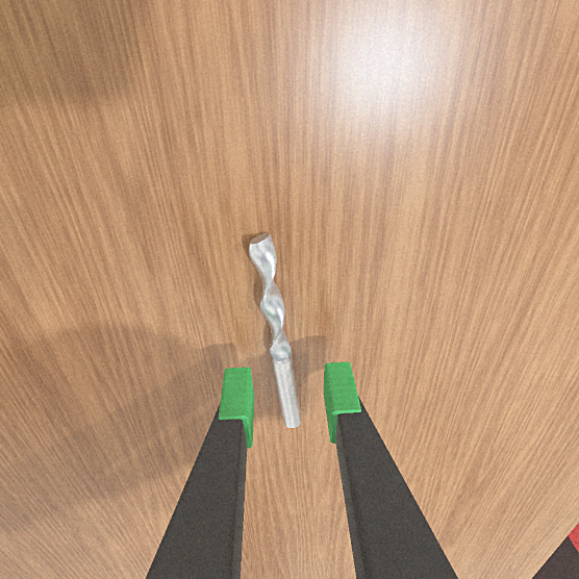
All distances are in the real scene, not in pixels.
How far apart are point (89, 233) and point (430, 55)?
0.353 ft

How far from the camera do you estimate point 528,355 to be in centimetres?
16.1

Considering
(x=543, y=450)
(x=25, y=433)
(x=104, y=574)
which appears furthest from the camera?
(x=104, y=574)

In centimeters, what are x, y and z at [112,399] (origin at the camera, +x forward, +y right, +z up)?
(15.2, -7.3, -4.5)

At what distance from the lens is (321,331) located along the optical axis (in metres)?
0.14

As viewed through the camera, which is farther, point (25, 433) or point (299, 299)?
point (25, 433)

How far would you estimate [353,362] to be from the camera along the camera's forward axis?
15.3cm

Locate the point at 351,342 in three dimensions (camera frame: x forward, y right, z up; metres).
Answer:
(0.147, 0.025, -0.021)

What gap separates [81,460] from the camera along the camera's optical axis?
0.17 metres

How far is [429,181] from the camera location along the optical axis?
0.11 metres

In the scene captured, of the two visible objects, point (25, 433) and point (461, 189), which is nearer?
point (461, 189)

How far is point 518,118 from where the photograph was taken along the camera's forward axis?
4.14 inches

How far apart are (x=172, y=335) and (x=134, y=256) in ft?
0.11

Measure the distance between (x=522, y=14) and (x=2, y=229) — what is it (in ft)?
0.50

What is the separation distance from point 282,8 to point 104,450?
183mm

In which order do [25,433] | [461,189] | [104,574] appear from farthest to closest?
1. [104,574]
2. [25,433]
3. [461,189]

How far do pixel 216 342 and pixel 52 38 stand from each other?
0.10 meters

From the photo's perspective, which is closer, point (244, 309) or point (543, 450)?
point (244, 309)

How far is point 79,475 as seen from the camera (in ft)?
0.58

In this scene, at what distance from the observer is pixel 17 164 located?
0.10 metres

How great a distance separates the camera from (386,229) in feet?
0.40

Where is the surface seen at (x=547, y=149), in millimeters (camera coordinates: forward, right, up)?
(111, 78, 42)
